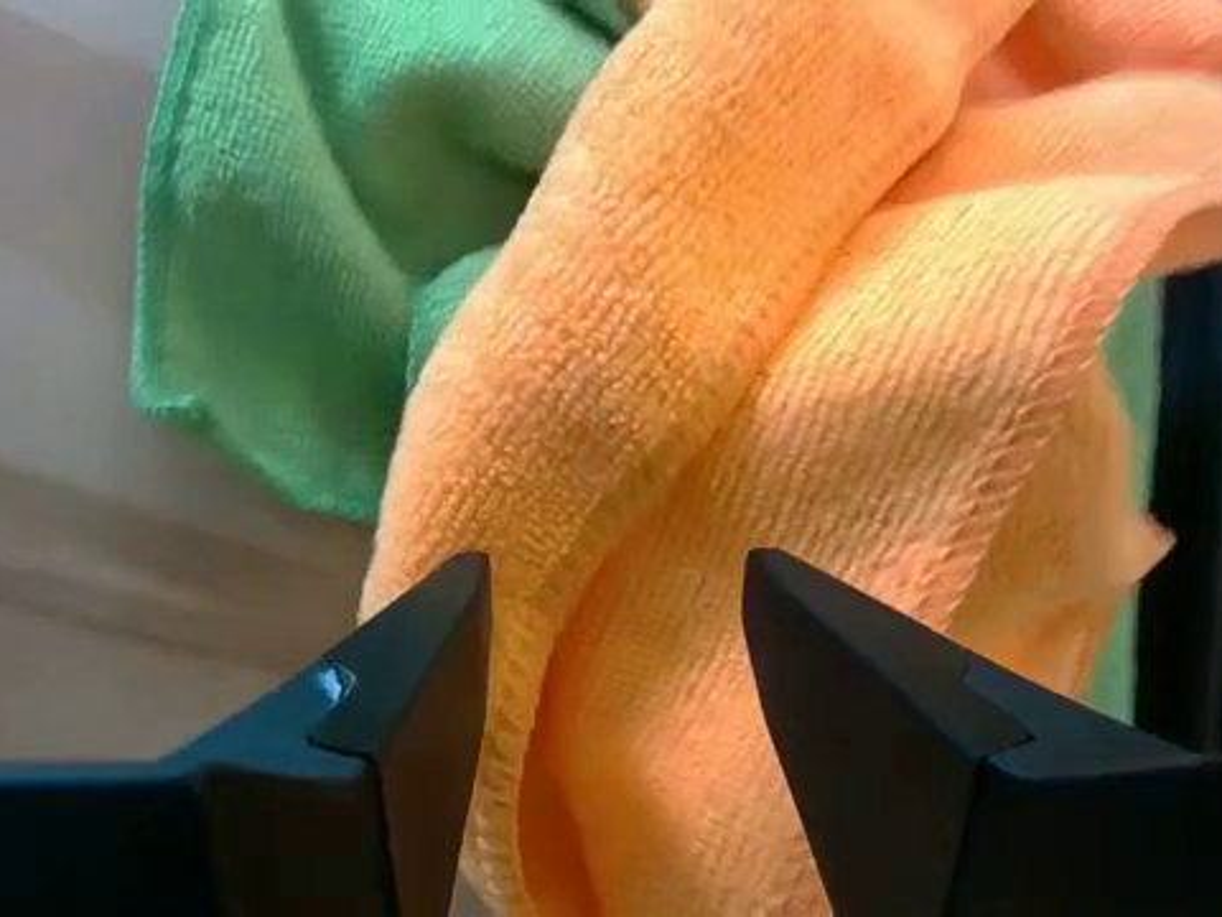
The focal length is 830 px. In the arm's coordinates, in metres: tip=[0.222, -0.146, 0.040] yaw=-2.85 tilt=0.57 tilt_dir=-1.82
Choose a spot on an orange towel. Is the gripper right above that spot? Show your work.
Orange towel: pixel (765, 357)
Spot straight below the gripper: (599, 590)
Gap right in the picture: about 0.021 m
Gap up in the picture: about 0.034 m
Picture right, in the arm's axes = (cos(yaw), sin(yaw)) = (cos(-2.85), sin(-2.85)) = (-0.958, -0.287)
Picture up, in the arm's axes = (-sin(yaw), cos(yaw)) = (0.287, -0.958)
Move = gap right * picture right + gap up * picture up = 0.021 * (-0.958, -0.287) + 0.034 * (0.287, -0.958) = (-0.010, -0.039) m
New position = tip + move = (0.222, -0.146) + (-0.010, -0.039) = (0.212, -0.185) m
Distance to move = sqrt((-0.010)^2 + (-0.039)^2) = 0.040 m
Lined up (within 0.02 m)? 0.040 >= 0.02, so no
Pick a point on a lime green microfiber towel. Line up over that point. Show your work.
Lime green microfiber towel: pixel (357, 118)
Spot straight below the gripper: (599, 590)
Gap right in the picture: about -0.036 m
Gap up in the picture: about 0.081 m
Picture right, in the arm's axes = (cos(yaw), sin(yaw)) = (cos(-2.85), sin(-2.85)) = (-0.958, -0.287)
Picture up, in the arm's axes = (-sin(yaw), cos(yaw)) = (0.287, -0.958)
Move = gap right * picture right + gap up * picture up = -0.036 * (-0.958, -0.287) + 0.081 * (0.287, -0.958) = (0.058, -0.067) m
New position = tip + move = (0.222, -0.146) + (0.058, -0.067) = (0.280, -0.213) m
Distance to move = sqrt(0.058^2 + (-0.067)^2) = 0.089 m
Lined up to begin with (within 0.02 m)? 0.089 >= 0.02, so no
